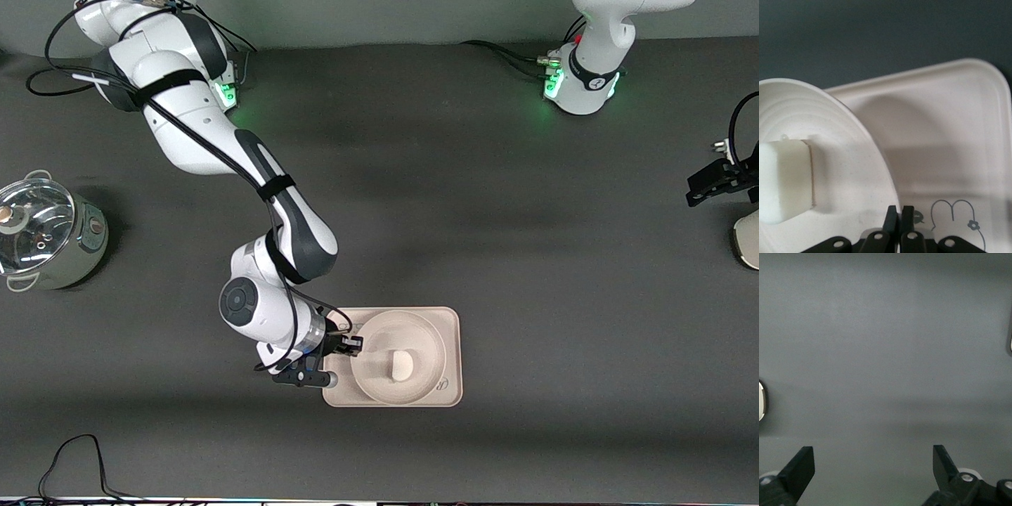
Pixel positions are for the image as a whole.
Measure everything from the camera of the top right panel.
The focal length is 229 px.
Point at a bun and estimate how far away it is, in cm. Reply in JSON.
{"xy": [777, 179], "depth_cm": 16.1}
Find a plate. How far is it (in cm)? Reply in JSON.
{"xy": [839, 176], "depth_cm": 18.7}
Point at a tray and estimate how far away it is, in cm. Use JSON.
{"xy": [968, 135], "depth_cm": 20.1}
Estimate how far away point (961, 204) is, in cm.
20.9
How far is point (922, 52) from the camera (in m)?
0.213
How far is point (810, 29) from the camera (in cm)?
26.0
